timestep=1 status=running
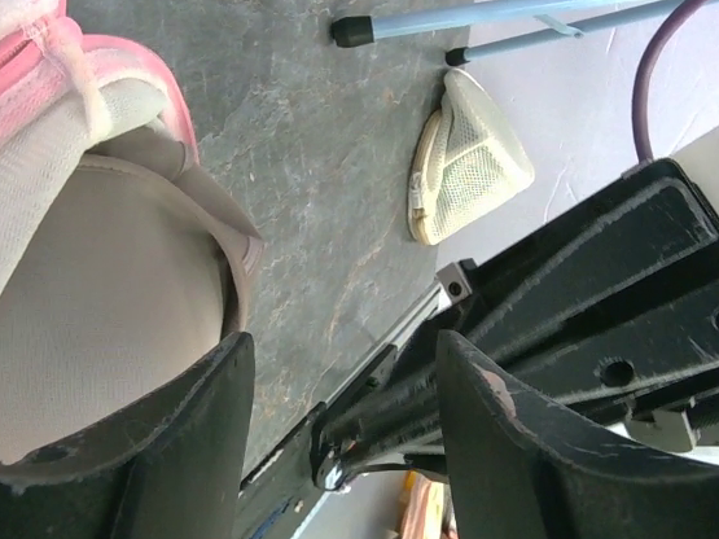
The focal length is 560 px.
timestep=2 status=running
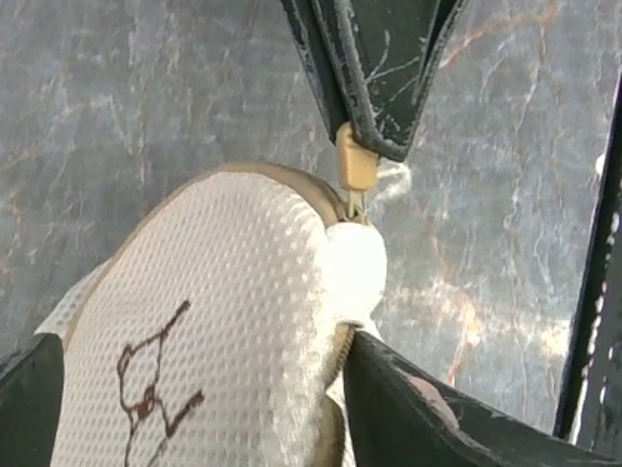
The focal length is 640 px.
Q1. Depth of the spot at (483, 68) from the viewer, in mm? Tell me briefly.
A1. 353 mm or so.

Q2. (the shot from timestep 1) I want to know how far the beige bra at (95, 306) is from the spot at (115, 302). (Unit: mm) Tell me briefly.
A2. Roughly 7 mm.

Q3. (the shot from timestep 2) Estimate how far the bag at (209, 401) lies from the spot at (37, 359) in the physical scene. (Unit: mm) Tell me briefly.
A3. It's about 42 mm.

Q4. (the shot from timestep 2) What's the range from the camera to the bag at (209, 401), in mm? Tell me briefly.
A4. Estimated at 143 mm.

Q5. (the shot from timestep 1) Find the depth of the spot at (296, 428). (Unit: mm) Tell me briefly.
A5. The camera is 483 mm from the spot at (296, 428).

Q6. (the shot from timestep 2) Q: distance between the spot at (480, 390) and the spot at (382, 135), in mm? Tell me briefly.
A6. Close to 192 mm.

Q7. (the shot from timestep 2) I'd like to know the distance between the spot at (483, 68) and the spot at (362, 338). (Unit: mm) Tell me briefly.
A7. Approximately 253 mm.

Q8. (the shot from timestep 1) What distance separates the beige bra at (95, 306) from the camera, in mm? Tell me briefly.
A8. Roughly 169 mm from the viewpoint.

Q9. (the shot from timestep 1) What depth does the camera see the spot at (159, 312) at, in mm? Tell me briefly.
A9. Maybe 186 mm.

